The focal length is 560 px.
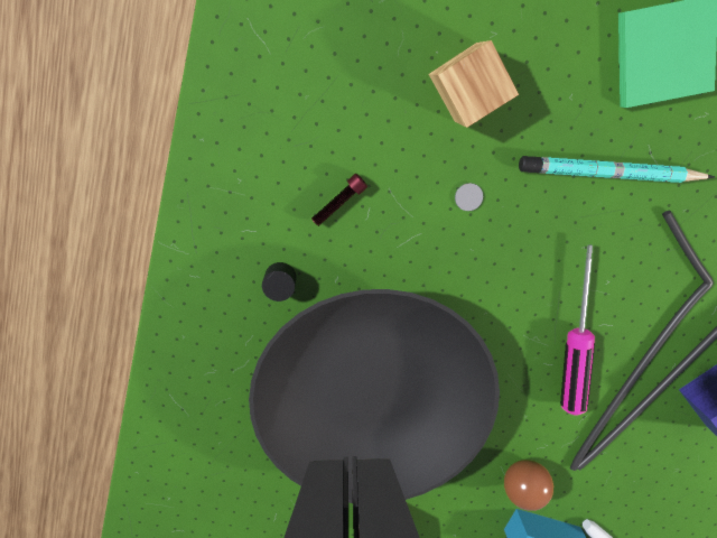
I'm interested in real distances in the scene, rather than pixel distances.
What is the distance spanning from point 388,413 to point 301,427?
67mm

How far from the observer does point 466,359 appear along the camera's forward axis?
39.9 centimetres

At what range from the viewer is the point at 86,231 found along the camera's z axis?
1.14 metres

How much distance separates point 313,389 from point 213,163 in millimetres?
180

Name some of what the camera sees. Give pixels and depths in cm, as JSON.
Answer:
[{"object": "pencil", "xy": [608, 169], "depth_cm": 36.5}, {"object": "screwdriver", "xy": [578, 356], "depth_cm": 40.3}, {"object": "bowl", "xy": [375, 388], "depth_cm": 42.2}, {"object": "bolt", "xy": [341, 198], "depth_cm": 36.5}, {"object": "coin", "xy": [468, 196], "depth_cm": 37.5}, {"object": "block", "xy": [474, 83], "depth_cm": 31.9}]

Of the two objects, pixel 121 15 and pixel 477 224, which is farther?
pixel 121 15

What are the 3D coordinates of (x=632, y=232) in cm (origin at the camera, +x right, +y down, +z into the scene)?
(19.3, -2.6, 39.1)

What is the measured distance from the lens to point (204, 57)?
340 millimetres

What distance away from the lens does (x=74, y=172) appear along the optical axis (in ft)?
3.59

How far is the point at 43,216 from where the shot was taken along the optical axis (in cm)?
112.3

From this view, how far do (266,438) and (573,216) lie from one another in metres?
0.27

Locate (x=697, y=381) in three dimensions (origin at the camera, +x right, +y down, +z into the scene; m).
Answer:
(0.264, 0.088, 0.432)

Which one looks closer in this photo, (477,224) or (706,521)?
(477,224)

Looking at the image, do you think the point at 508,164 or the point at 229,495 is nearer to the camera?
the point at 508,164

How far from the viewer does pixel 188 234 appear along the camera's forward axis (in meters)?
0.38

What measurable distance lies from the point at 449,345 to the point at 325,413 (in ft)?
0.36

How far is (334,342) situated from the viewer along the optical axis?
40.7 centimetres

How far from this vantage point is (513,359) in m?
0.42
